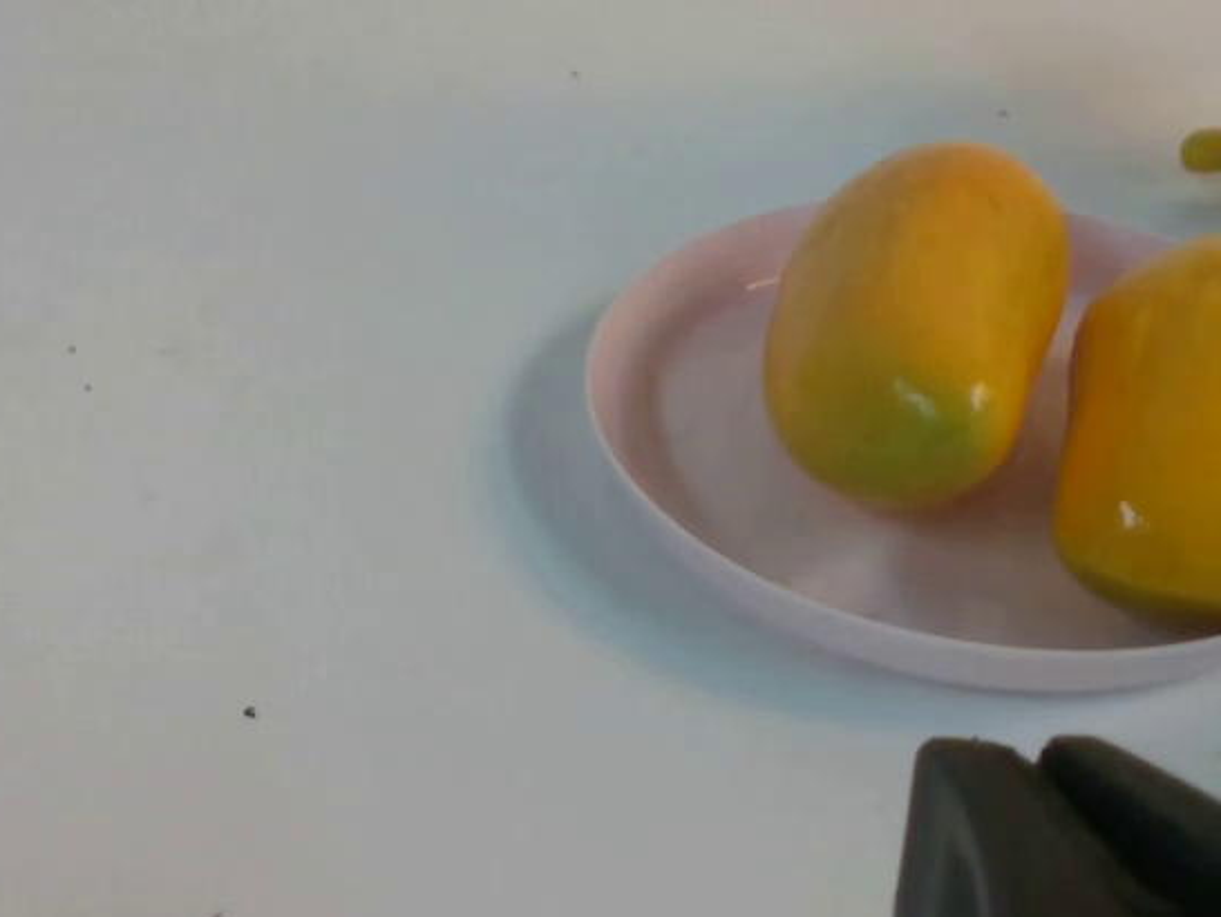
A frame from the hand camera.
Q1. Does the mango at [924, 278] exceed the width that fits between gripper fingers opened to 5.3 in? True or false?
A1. False.

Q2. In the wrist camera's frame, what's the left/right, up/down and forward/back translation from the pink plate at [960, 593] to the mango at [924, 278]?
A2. 0.5 in to the left, 2.6 in up, 0.7 in back.

